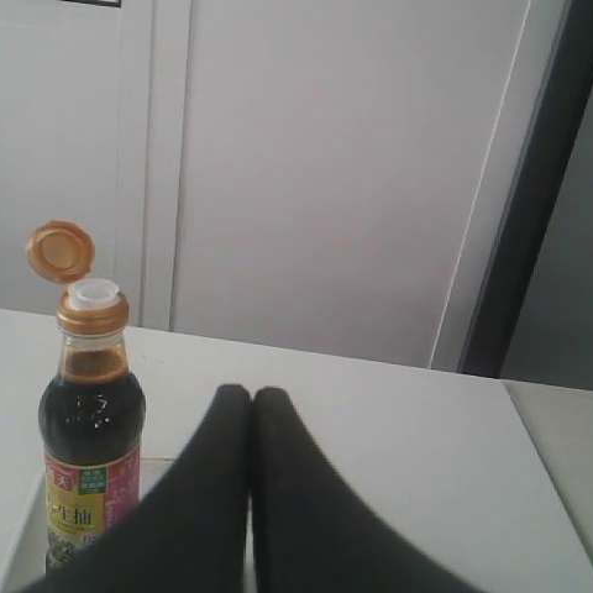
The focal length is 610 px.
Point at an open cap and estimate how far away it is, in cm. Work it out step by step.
Position in the image: (61, 252)
Endpoints: (37, 228), (85, 276)
Span in pixels = √((85 − 37)² + (276 − 228)²) = 68 px
True span ≈ 3.9 cm
Depth = focal length × true span / span in pixels = 610 × 3.9 / 68 = 35.0 cm
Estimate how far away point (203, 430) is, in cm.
9.7
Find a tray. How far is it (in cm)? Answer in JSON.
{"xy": [25, 545], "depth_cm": 47.0}
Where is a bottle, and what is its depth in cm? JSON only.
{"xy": [89, 434], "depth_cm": 36.5}
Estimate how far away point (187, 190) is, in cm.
115.6
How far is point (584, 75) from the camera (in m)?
0.939
